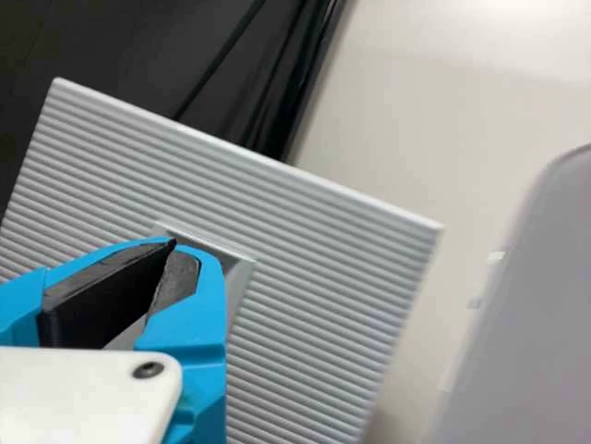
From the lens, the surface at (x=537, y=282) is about 0.20 metres away.
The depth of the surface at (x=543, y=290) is 0.20 metres.
